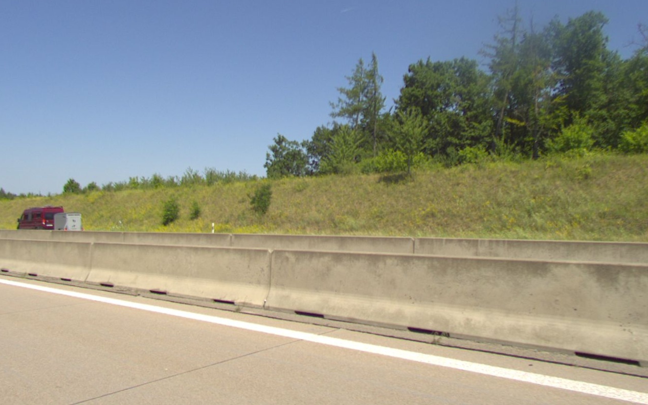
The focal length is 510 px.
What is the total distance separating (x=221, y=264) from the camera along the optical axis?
9407 millimetres

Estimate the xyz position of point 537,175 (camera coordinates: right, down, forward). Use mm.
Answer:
(14056, -1722, 35041)

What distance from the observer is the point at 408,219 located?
116 feet

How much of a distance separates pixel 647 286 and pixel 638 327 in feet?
1.37

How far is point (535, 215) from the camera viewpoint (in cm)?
3108

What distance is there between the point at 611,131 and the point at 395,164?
2653 centimetres

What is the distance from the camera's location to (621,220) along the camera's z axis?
27969 mm

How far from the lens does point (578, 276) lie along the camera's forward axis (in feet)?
19.2

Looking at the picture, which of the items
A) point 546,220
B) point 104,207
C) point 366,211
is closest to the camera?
point 546,220

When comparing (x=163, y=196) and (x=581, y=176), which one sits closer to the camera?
(x=581, y=176)

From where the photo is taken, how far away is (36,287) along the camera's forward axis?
38.9 feet

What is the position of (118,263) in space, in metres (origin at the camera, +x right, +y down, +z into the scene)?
(-4.74, 1.36, 11.41)

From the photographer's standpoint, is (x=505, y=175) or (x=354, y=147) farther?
(x=354, y=147)

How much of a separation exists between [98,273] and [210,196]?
43101 millimetres

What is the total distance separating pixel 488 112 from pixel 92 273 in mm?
65443

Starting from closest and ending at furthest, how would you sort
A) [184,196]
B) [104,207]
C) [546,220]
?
[546,220] → [184,196] → [104,207]

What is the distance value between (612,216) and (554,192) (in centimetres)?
442

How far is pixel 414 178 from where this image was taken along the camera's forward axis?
132 feet

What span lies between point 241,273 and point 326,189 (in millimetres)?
36184

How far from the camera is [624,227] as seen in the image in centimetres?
2740

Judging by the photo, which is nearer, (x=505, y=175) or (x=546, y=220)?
(x=546, y=220)

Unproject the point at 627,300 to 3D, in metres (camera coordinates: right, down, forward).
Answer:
(3.14, 0.99, 5.53)

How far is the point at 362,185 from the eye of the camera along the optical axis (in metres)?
43.2
